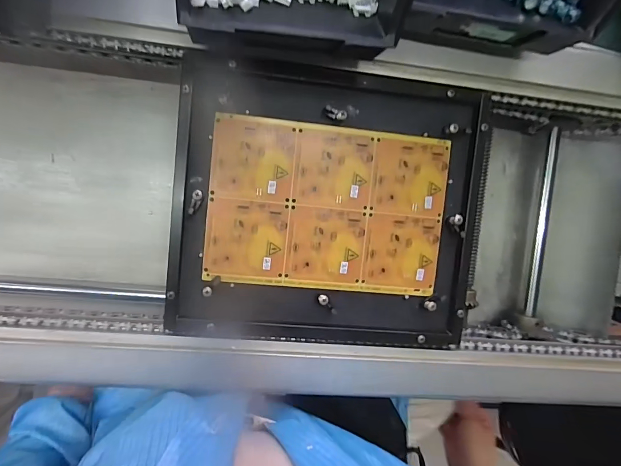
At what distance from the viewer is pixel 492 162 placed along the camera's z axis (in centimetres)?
46.9

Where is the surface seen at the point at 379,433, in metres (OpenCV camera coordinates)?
(0.080, 0.238, 0.431)

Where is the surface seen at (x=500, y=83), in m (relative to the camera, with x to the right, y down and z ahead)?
(0.167, -0.133, 0.332)

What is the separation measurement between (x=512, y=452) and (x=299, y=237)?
75.0cm

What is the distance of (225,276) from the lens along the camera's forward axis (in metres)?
0.304

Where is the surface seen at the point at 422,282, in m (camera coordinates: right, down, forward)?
(0.103, 0.047, 0.343)

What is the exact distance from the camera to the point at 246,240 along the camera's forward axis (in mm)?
308

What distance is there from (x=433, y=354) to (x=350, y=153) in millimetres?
205

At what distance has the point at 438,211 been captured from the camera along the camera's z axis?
340 mm

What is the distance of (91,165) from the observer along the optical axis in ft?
1.241

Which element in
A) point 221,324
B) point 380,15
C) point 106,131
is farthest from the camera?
point 106,131

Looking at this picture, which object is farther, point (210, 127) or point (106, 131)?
point (106, 131)

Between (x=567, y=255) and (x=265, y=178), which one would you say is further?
(x=567, y=255)

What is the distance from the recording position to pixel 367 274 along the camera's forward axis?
0.332m

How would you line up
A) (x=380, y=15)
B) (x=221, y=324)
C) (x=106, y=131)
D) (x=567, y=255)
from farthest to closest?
1. (x=567, y=255)
2. (x=106, y=131)
3. (x=221, y=324)
4. (x=380, y=15)

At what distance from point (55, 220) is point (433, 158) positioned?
1.332 ft

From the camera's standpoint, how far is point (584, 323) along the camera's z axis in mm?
513

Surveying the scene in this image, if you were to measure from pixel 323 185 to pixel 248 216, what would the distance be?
0.072m

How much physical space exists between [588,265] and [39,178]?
696 mm

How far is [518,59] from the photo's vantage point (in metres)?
0.339

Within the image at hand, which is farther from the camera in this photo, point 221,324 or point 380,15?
point 221,324

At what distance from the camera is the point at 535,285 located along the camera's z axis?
452 mm

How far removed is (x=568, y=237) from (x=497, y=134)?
0.597 feet
